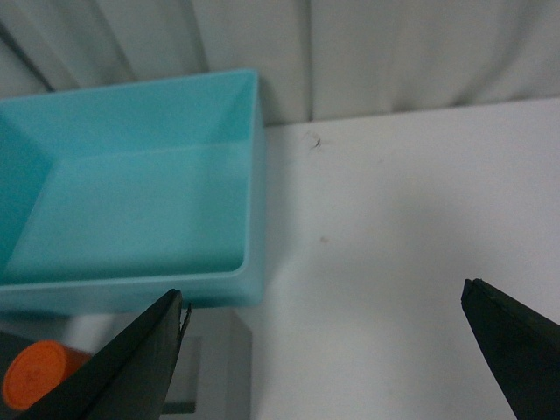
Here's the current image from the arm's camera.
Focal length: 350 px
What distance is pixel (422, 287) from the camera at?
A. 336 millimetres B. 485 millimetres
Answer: A. 336 millimetres
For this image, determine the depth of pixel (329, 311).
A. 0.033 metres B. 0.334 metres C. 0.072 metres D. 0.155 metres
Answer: B. 0.334 metres
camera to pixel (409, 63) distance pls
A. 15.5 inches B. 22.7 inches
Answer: A. 15.5 inches
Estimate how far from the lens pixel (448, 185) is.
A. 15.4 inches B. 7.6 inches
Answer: A. 15.4 inches
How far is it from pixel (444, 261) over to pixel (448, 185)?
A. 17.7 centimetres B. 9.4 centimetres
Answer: B. 9.4 centimetres
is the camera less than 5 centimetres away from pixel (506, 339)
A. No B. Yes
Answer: A. No
